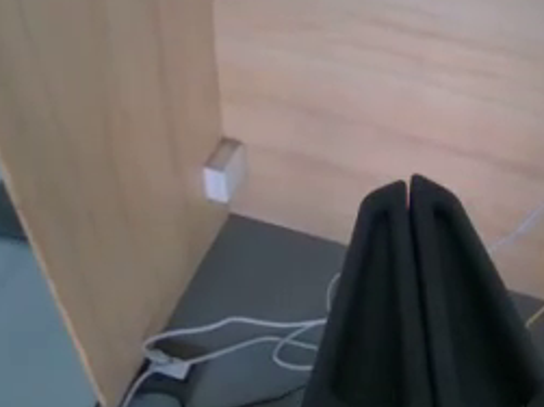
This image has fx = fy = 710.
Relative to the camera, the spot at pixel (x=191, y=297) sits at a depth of 128.4 centimetres.
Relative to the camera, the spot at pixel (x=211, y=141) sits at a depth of 122.4 centimetres.
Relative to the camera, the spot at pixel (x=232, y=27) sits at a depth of 109.6 centimetres.
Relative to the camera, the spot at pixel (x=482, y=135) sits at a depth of 106.9 centimetres.
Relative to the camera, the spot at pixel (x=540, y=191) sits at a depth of 110.3 centimetres.
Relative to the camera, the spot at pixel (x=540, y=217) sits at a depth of 113.6 centimetres.
